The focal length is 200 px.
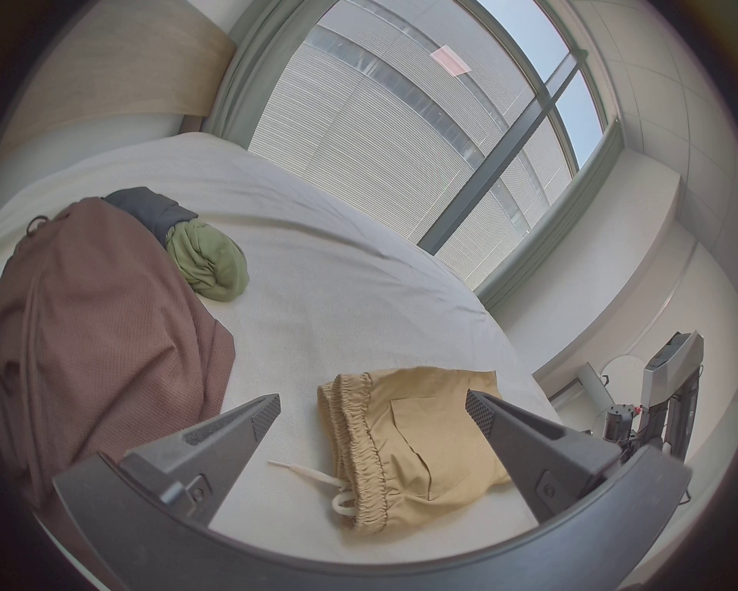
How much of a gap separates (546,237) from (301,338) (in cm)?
213.4

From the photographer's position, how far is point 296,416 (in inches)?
6.99

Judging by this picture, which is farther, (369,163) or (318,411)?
(369,163)

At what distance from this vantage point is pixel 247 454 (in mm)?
56

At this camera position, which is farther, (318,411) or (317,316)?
(317,316)

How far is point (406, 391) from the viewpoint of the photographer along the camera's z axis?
0.240 m

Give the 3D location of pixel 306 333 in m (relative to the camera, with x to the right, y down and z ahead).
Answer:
(-0.085, 0.050, 0.262)

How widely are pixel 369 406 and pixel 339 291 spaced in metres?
0.239

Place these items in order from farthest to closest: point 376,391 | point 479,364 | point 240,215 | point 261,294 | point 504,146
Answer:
point 504,146
point 479,364
point 240,215
point 261,294
point 376,391

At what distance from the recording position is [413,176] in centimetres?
115.2

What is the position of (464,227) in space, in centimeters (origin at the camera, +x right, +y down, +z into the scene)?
(71.8, -51.1, 137.5)

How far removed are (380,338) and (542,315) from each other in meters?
1.967

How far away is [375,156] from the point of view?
3.372 ft

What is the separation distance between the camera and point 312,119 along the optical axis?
32.06 inches

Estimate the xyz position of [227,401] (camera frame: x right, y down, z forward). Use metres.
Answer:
(-0.130, 0.097, 0.147)

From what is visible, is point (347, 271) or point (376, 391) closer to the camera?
point (376, 391)

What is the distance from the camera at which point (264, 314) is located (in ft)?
0.788

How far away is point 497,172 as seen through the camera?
1.093 meters

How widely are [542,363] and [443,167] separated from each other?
1828 millimetres

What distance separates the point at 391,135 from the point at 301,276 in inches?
43.84

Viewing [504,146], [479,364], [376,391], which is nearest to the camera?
[376,391]

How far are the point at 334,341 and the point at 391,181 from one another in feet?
3.893

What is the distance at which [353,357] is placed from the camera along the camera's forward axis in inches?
11.05
